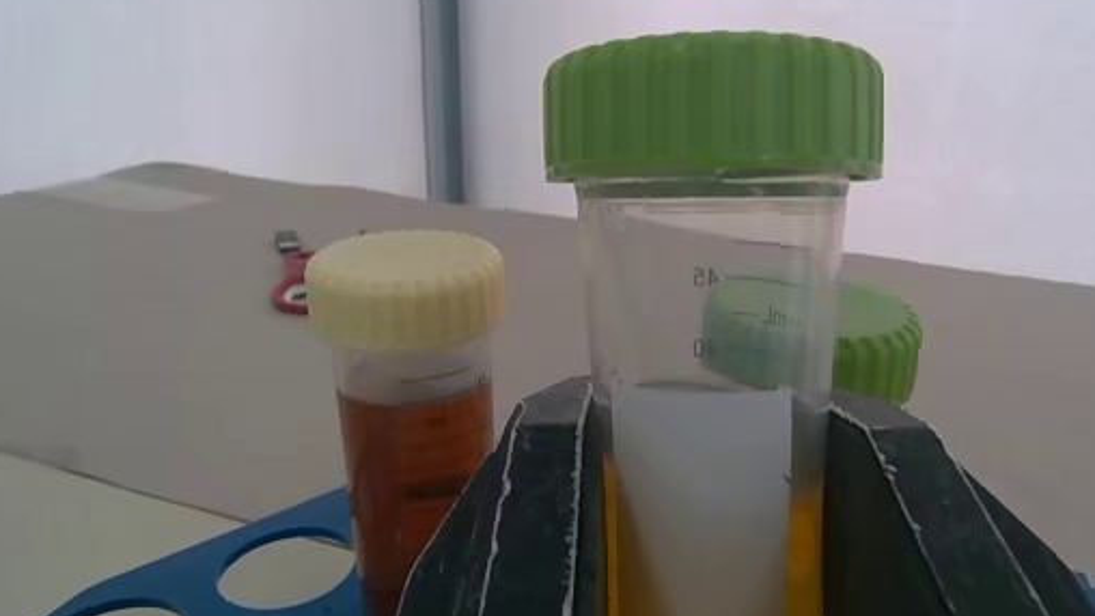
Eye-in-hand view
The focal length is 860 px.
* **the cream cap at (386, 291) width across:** 3.2 centimeters
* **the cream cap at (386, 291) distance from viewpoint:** 13.9 centimeters
